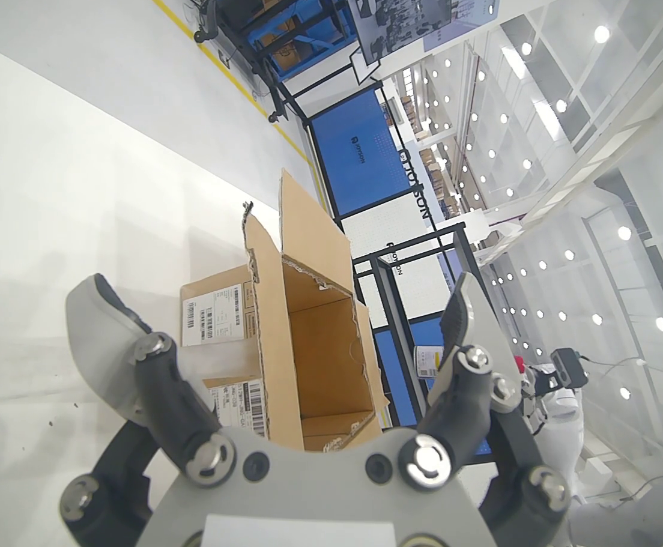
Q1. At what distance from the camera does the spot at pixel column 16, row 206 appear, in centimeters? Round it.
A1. 23 cm

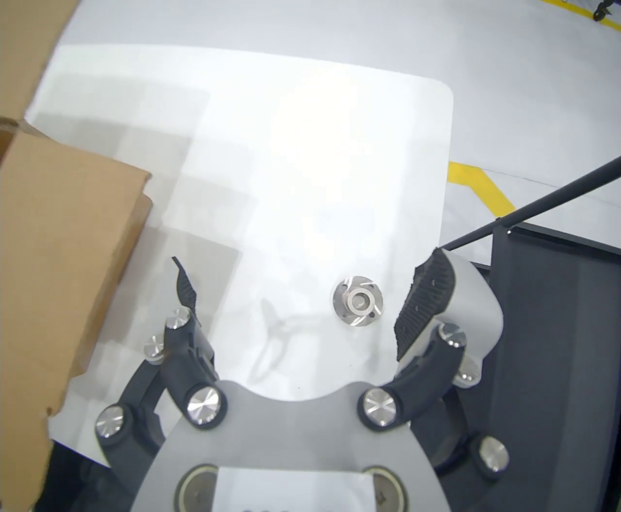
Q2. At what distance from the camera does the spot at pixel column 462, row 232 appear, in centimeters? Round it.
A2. 93 cm

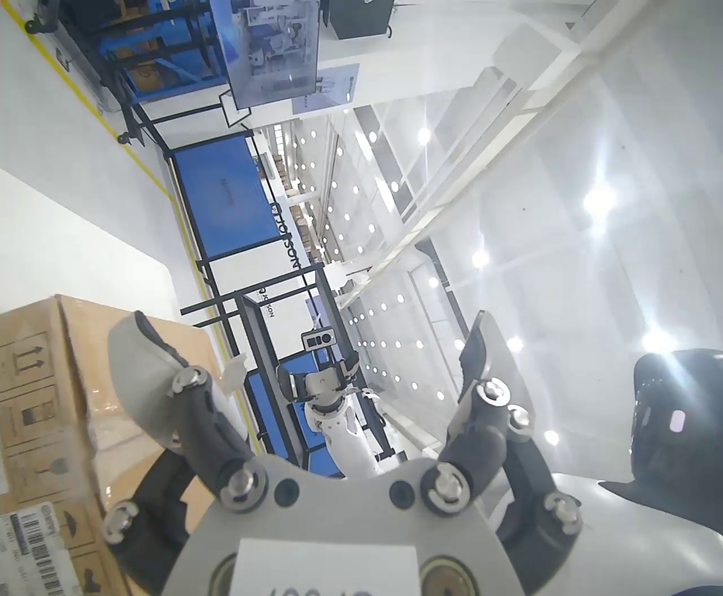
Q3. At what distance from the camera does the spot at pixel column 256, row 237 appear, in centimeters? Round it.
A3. 325 cm

